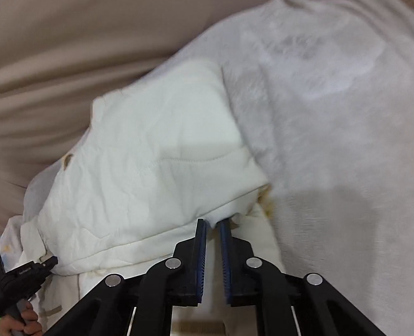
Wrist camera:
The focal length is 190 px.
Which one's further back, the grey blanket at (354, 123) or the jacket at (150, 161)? the jacket
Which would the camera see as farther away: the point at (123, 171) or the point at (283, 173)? the point at (123, 171)
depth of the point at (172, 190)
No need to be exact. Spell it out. sixteen centimetres
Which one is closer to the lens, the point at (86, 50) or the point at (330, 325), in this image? the point at (330, 325)
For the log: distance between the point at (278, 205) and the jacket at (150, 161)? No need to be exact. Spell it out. thirteen centimetres
